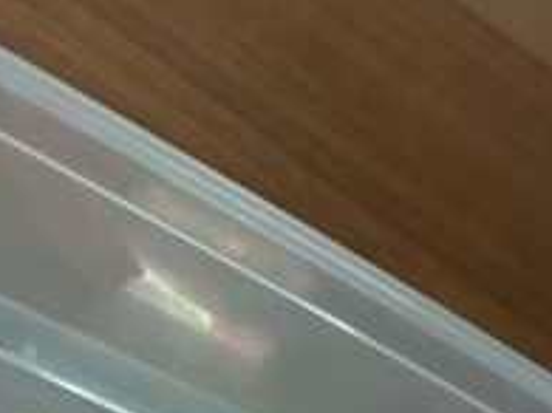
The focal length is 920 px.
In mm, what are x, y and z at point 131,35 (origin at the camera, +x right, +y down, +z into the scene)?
(-51, -59, 322)

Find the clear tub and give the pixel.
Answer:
(290, 278)

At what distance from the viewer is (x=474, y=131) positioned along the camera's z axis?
0.425m

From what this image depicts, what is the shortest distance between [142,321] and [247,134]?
12.9cm

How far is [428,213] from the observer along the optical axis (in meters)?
0.388

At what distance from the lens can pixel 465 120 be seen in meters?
0.423

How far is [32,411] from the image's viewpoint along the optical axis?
0.241 m

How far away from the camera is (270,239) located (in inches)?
7.23

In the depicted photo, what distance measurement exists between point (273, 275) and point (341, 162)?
0.578 feet

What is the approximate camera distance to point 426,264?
37.5 centimetres

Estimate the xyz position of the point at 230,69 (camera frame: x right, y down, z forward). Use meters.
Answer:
(-0.018, -0.049, 0.346)

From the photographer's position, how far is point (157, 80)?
0.322 meters

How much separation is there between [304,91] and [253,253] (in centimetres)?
18.7

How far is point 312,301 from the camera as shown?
20.0cm
